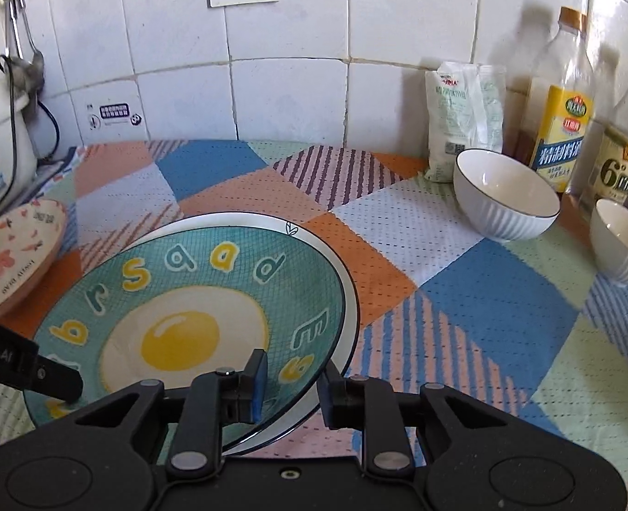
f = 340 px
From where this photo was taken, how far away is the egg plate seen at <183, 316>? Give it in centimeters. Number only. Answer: 20.4
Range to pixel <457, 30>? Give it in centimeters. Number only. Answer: 31.7
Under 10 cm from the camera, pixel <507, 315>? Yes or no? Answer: No
